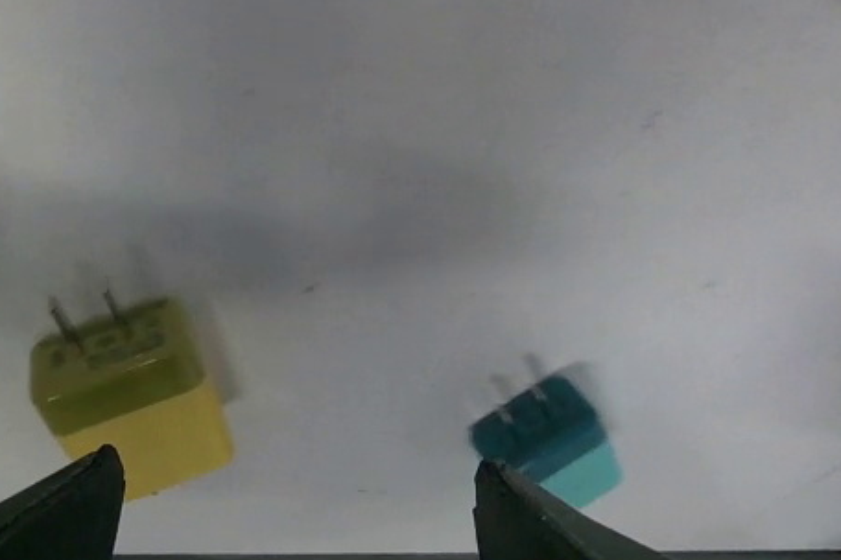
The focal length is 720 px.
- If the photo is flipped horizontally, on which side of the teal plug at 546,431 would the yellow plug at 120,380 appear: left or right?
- right
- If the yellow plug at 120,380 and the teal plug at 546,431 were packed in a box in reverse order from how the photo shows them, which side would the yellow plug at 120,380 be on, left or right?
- right
